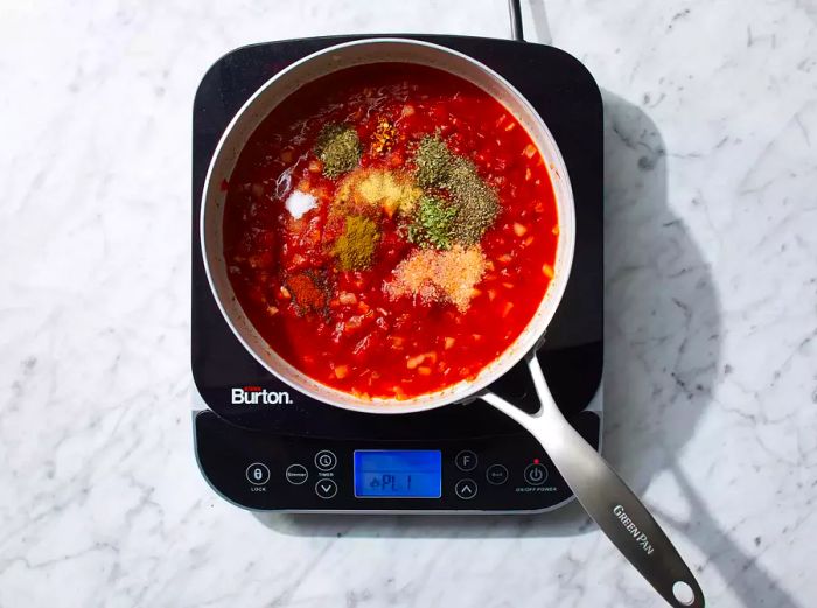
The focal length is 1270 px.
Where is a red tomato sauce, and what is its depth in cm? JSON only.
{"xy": [360, 298], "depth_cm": 89.8}
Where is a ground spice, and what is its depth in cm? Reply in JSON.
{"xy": [459, 188], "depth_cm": 89.0}
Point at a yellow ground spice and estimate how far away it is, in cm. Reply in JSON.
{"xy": [440, 274], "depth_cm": 89.4}
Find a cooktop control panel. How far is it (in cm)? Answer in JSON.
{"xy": [381, 470], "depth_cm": 96.6}
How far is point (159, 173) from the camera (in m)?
1.001
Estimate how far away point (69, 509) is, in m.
1.016
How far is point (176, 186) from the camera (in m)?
1.001
